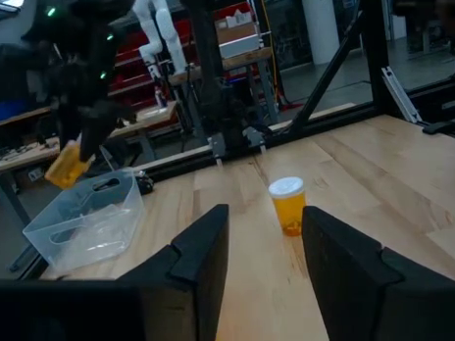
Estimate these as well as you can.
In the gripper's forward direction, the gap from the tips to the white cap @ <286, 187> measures 0.272 meters.
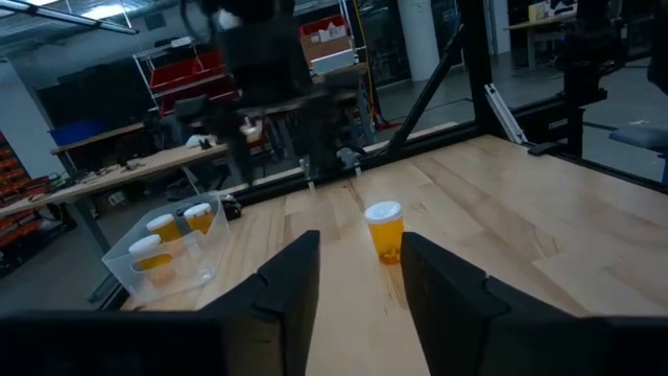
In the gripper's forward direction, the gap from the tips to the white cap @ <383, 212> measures 0.271 meters.
